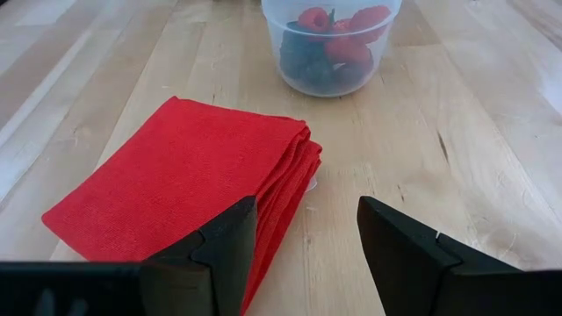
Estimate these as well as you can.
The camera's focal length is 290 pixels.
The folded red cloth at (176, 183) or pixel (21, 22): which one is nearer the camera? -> the folded red cloth at (176, 183)
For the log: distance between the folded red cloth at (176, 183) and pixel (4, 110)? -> 21 centimetres
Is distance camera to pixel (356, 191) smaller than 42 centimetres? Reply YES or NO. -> YES
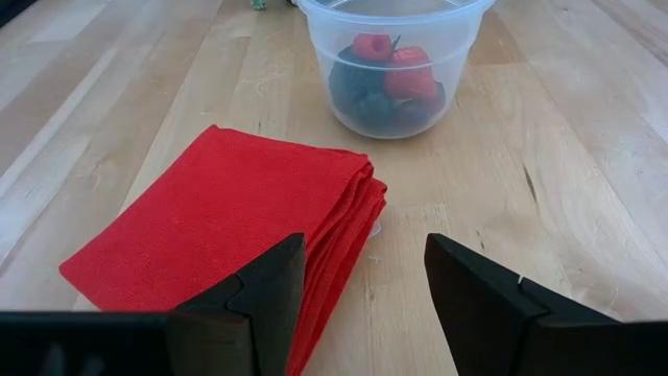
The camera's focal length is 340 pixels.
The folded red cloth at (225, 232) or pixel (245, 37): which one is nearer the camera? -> the folded red cloth at (225, 232)
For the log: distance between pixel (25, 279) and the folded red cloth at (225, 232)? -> 12 centimetres
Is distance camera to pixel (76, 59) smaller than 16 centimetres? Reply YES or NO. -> NO
